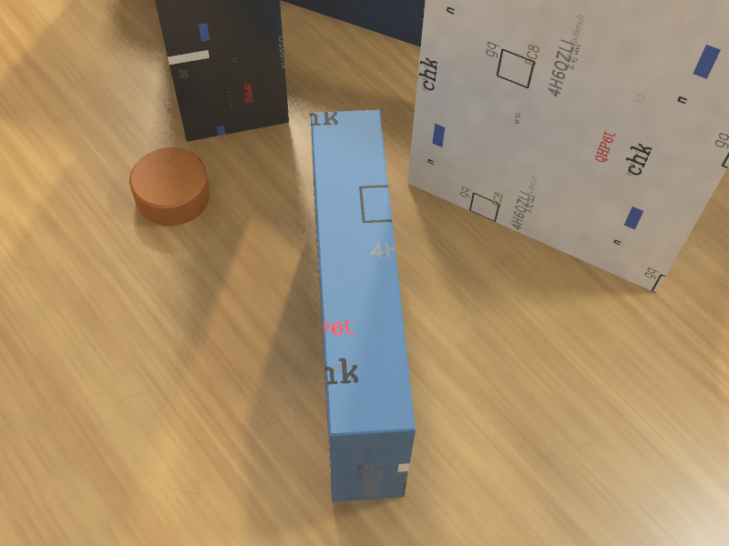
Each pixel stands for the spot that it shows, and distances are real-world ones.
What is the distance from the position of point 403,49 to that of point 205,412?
11.07 inches

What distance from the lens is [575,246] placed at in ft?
1.702

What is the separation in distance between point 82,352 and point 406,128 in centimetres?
23.7

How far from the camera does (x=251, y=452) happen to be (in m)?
0.462

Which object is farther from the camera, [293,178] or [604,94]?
[293,178]

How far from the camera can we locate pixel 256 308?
1.660 ft

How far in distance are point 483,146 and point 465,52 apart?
0.063 m

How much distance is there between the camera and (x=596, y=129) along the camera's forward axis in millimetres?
441

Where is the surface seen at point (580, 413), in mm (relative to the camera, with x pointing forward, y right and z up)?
(477, 112, -73)

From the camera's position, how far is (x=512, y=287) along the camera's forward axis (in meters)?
0.516

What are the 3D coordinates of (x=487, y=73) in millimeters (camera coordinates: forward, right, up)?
(449, 60, 97)

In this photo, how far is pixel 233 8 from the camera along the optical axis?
488mm

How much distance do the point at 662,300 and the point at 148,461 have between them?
0.951 feet

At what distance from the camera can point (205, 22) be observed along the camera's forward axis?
1.610ft

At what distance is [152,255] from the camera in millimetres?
523

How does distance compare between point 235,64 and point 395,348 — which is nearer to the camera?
point 395,348
